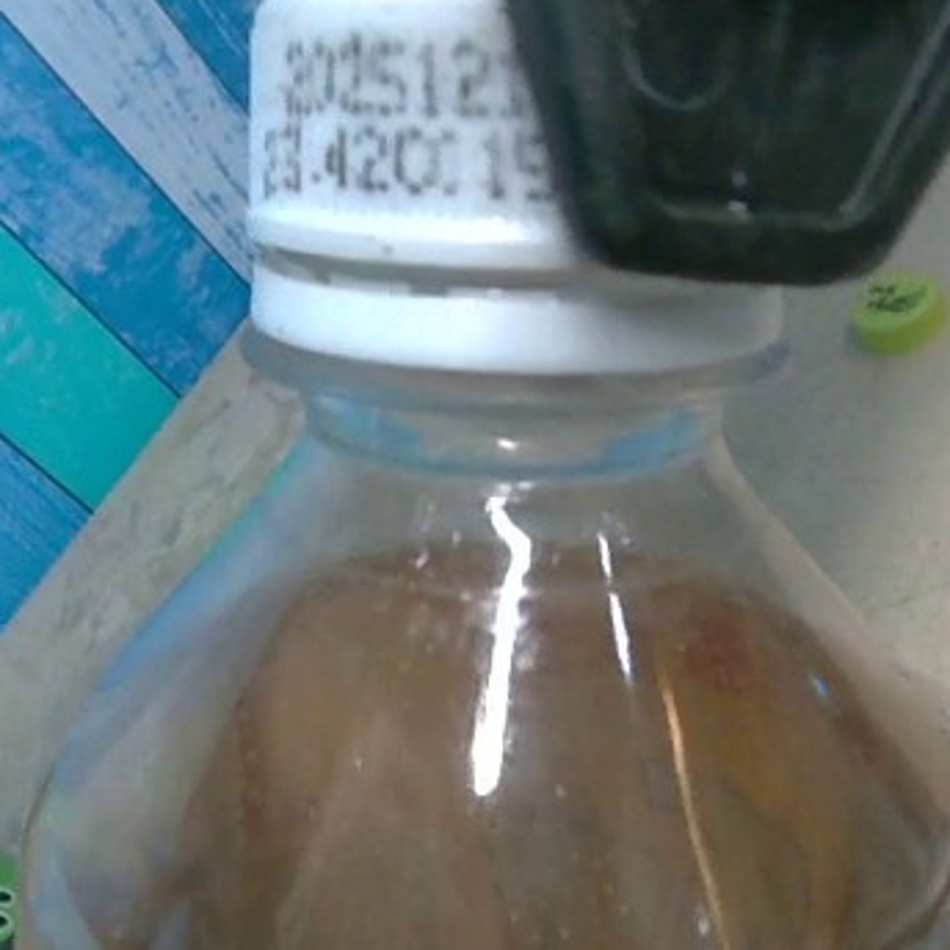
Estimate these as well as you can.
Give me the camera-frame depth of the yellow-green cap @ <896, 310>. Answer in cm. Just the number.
35.6

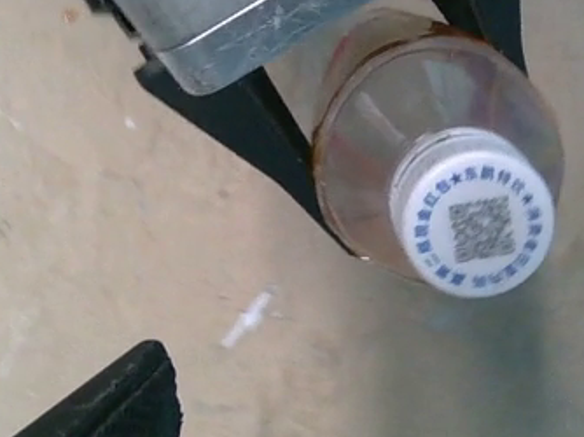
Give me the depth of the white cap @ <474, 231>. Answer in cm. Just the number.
12.8

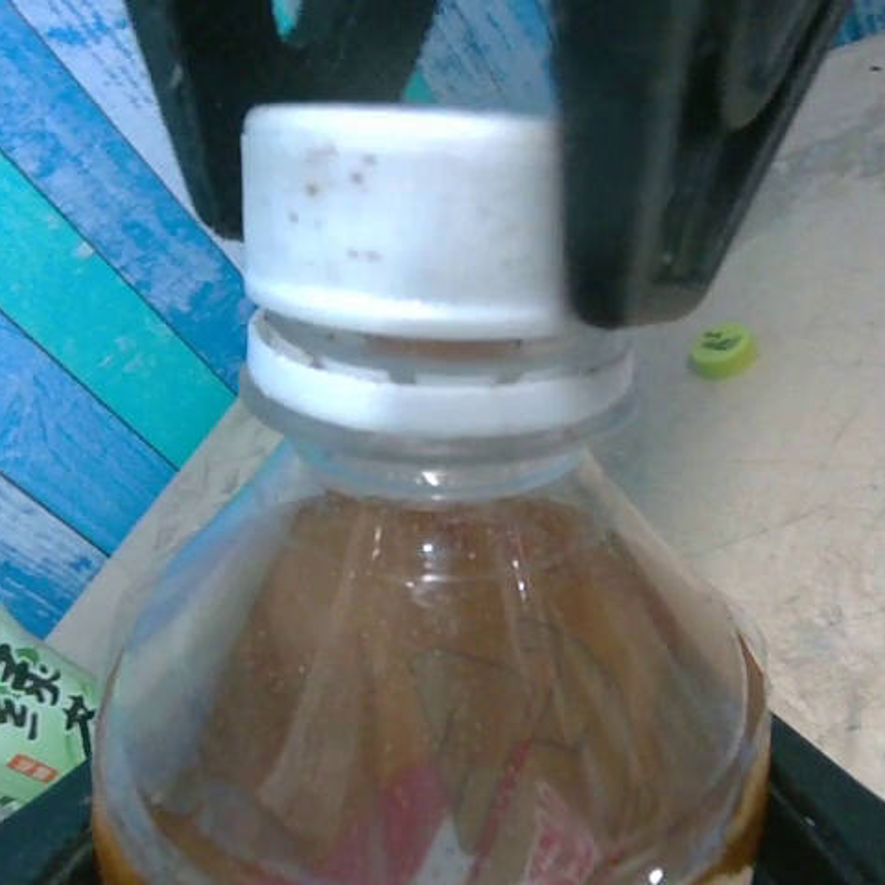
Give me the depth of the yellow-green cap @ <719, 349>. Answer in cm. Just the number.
35.7

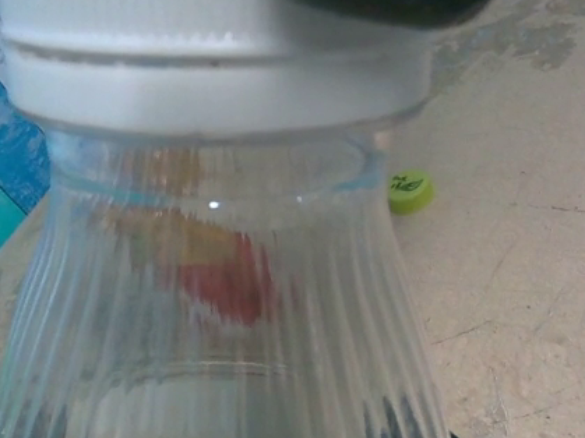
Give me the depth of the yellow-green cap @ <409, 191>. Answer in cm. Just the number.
33.7

